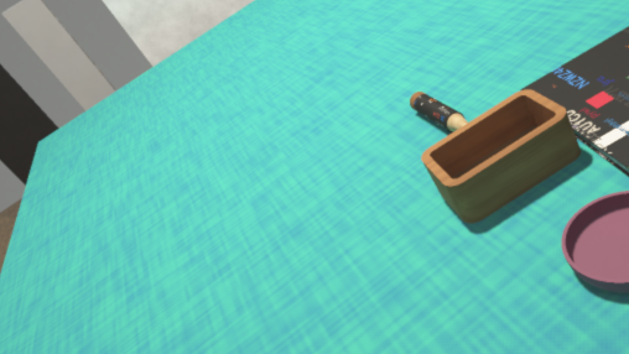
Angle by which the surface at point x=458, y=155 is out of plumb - 0°
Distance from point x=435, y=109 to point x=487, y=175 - 132 millimetres
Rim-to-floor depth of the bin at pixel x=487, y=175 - 27 millimetres
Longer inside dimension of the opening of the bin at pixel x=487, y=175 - 80 millimetres
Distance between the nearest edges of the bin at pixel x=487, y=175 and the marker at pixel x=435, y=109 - 16 millimetres
